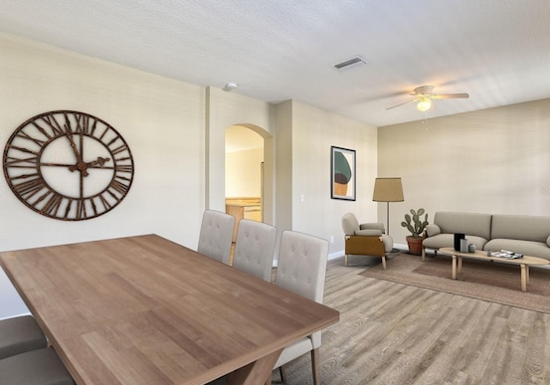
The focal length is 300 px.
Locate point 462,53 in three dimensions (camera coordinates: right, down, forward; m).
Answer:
(1.92, -1.43, 3.12)

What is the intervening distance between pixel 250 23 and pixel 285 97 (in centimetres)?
215

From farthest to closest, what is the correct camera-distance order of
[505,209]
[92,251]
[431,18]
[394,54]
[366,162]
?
1. [366,162]
2. [505,209]
3. [394,54]
4. [431,18]
5. [92,251]

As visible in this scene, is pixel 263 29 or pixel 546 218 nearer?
pixel 263 29

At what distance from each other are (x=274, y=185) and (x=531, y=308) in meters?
3.46

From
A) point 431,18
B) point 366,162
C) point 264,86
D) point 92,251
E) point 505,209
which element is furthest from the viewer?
point 366,162

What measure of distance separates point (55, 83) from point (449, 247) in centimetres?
561

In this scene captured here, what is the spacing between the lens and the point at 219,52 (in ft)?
9.81

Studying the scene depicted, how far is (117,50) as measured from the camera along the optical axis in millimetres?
2928

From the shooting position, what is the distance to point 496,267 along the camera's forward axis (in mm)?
4863

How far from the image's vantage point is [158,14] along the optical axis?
2338 millimetres

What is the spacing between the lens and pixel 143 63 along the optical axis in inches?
128

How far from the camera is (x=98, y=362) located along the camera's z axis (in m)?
0.83

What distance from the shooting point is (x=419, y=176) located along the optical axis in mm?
6283

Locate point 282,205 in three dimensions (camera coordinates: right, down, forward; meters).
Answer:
(0.13, 0.21, 4.84)

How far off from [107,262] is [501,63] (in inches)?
169

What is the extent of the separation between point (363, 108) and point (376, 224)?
80.4 inches

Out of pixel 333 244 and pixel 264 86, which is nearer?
pixel 264 86

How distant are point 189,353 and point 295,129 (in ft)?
13.7

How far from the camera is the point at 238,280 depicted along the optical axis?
155 cm

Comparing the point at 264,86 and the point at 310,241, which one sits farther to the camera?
the point at 264,86

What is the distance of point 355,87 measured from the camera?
4089 mm

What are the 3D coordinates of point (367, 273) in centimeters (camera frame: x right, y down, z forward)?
(137, 120, 449)
